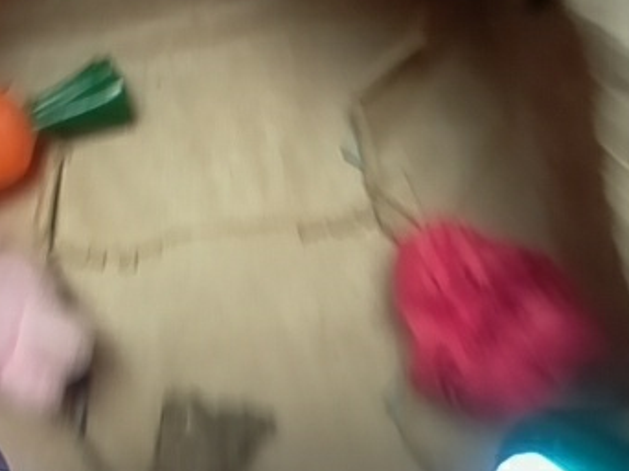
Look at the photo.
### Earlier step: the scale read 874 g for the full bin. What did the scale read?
874 g

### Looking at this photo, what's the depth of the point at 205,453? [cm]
approx. 16.8 cm

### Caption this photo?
A blurry view of several colorful objects spread over a tan, cardboard-like surface.

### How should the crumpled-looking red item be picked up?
Close the gripper gently around its middle, as it looks soft and may deform.

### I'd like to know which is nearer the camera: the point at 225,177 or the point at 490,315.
the point at 490,315

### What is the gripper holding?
Nothing that can be seen

